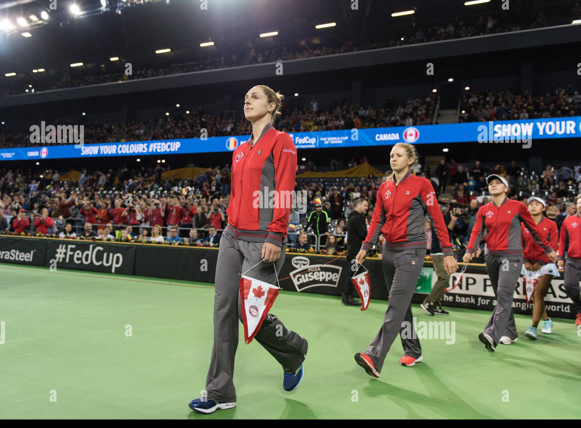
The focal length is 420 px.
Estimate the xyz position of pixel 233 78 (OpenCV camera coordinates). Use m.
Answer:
(-3.51, -8.37, 25.90)

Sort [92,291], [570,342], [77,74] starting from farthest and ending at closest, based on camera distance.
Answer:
1. [77,74]
2. [92,291]
3. [570,342]

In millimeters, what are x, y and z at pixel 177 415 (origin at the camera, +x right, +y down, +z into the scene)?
(-775, 1379, 2795)

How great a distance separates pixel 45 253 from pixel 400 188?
39.6ft

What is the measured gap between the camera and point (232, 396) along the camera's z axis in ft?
9.57

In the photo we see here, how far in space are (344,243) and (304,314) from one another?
4744 mm

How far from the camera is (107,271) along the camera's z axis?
1146cm

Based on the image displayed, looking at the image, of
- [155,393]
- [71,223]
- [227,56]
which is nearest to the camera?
[155,393]

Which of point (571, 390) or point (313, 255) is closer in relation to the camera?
point (571, 390)

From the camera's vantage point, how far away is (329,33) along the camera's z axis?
28.7m

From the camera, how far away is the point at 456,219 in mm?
11226

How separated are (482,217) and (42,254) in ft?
40.6

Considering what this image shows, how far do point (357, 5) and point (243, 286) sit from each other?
26.2 metres

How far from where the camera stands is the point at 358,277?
175 inches

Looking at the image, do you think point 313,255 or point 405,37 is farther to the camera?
point 405,37

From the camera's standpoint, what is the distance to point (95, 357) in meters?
4.09

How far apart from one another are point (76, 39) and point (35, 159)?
10.5 metres

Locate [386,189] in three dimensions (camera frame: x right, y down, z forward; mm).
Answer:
(983, -250, 4291)

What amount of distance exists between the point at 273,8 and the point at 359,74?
7989mm

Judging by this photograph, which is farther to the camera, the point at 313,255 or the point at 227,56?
the point at 227,56

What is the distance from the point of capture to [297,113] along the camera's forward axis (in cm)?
2568

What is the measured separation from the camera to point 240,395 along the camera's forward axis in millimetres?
3236

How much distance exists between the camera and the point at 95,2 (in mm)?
27466
